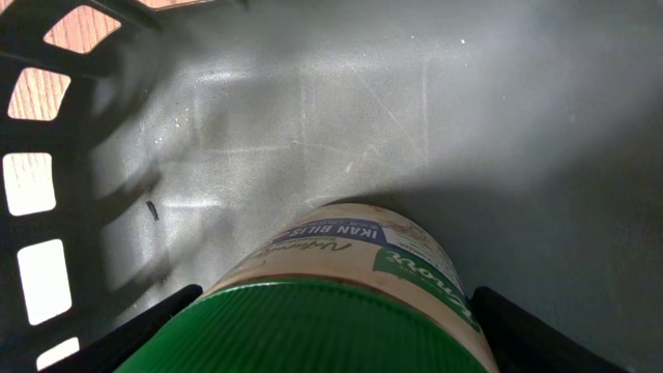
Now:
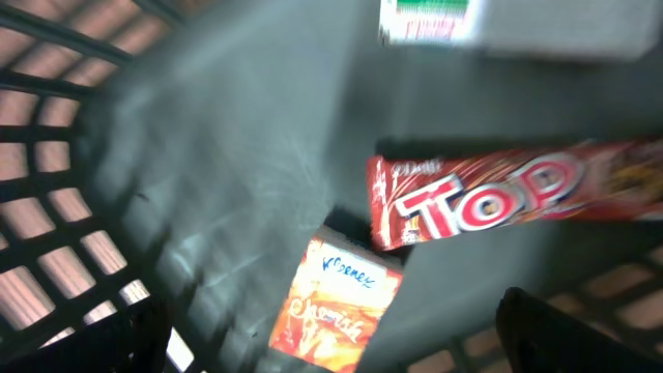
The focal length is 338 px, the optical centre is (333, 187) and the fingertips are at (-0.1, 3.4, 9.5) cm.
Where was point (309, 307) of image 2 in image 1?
out of view
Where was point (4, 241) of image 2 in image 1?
out of view
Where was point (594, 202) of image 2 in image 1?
out of view
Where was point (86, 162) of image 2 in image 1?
[93, 117]
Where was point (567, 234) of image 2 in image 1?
out of view
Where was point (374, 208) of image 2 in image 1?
out of view
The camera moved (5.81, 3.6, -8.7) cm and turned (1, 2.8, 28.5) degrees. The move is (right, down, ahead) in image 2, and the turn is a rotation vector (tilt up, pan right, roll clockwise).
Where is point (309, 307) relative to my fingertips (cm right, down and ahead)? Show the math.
In image 1: out of view, so can't triangulate
Depth by eye: about 18.2 cm
Right of the camera = (x - centre x) * depth / focal length = (309 - 333) * 18.2 / 338 = -1.3 cm
Down from the camera = (y - centre y) * depth / focal length = (307 - 187) * 18.2 / 338 = 6.5 cm
From the fingertips = (right, down, depth) - fingertips = (-1.3, 6.5, 18.2) - (-0.1, 3.4, 9.5) = (-1.2, 3.1, 8.7) cm
Between the fingers? no
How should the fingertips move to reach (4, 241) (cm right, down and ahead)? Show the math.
In image 1: out of view, so can't triangulate
Depth by eye: about 14.9 cm
Right of the camera: about -14.7 cm
Down from the camera: about 2.4 cm
From the fingertips = (right, down, depth) - fingertips = (-14.7, 2.4, 14.9) - (-0.1, 3.4, 9.5) = (-14.6, -1.0, 5.4) cm
Between the fingers? no
